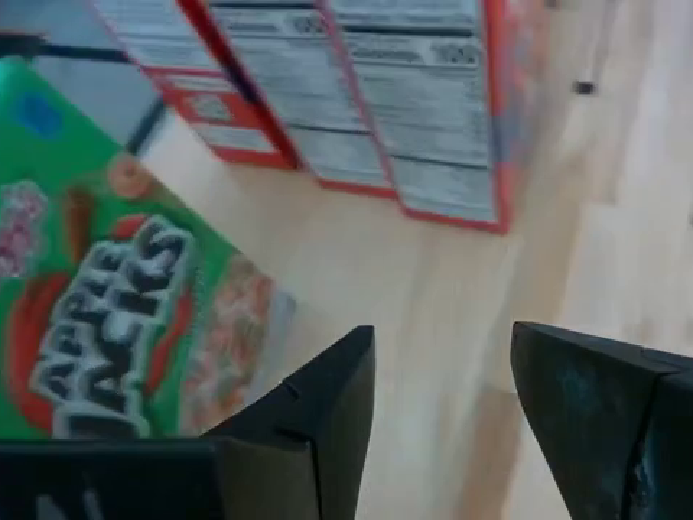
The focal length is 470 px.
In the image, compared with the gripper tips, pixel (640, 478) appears lower.
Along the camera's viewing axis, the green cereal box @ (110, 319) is 11.9 cm out.
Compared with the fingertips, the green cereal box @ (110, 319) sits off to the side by 8.4 cm to the left.
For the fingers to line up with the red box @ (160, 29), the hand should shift 8.8 cm to the left.
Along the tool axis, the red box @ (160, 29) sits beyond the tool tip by 7.2 cm.
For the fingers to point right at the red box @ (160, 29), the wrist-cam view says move up.
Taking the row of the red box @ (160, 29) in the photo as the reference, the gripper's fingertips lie below it.
